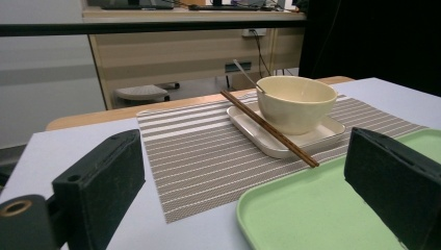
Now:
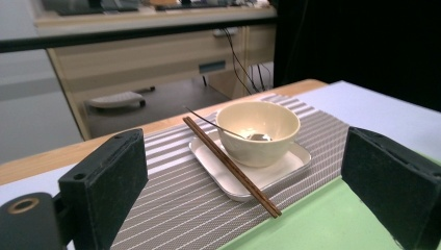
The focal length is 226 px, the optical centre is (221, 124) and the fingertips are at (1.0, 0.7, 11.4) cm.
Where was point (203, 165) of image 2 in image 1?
[241, 127]
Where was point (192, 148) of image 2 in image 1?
[230, 114]
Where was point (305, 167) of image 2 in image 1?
[340, 136]
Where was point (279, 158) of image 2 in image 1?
[314, 126]
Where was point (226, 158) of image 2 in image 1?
[263, 122]
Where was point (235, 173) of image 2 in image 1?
[273, 133]
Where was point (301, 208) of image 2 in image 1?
[336, 167]
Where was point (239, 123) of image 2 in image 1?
[277, 93]
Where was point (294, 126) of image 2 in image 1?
[332, 95]
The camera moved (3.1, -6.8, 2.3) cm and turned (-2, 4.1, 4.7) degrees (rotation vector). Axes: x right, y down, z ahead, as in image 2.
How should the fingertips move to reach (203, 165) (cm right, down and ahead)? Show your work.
Match in image 1: (241, 127)
Lens distortion: small
Corrected for the turn = (241, 127) rotated by (2, -4.1, -4.7) degrees = (225, 118)
Shift in y = 118 - 165 = -47 px
Pixels from centre = 118 - 124 = -6 px
Depth = (focal length * move down - pixels from centre * move ahead) / shift = (226 * (-6.8) - (-6) * 2.3) / (-47) = (-1536.8 - (-13.8)) / (-47) = -1523 / (-47) = 32.4 cm
Right of the camera = (x - centre x) * depth / focal length = (203 - 221) * 32.4 / 226 = -2.6 cm
Down from the camera = (y - centre y) * depth / focal length = (165 - 124) * 32.4 / 226 = 5.9 cm
From the fingertips = (right, down, depth) - fingertips = (-2.6, 5.9, 32.4) - (1.0, 0.7, 11.4) = (-3.6, 5.2, 21.0) cm
Between the fingers? no
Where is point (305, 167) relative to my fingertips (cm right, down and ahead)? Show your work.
Match in image 1: (340, 136)
Lens distortion: small
Corrected for the turn = (340, 136) rotated by (2, -4.1, -4.7) degrees = (320, 119)
Shift in y = 119 - 167 = -48 px
Pixels from centre = 119 - 124 = -5 px
Depth = (focal length * move down - pixels from centre * move ahead) / shift = (226 * (-6.8) - (-5) * 2.3) / (-48) = (-1536.8 - (-11.5)) / (-48) = -1525.3 / (-48) = 31.8 cm
Right of the camera = (x - centre x) * depth / focal length = (305 - 221) * 31.8 / 226 = 11.8 cm
Down from the camera = (y - centre y) * depth / focal length = (167 - 124) * 31.8 / 226 = 6.1 cm
From the fingertips = (right, down, depth) - fingertips = (11.8, 6.1, 31.8) - (1.0, 0.7, 11.4) = (10.8, 5.4, 20.4) cm
Between the fingers? no
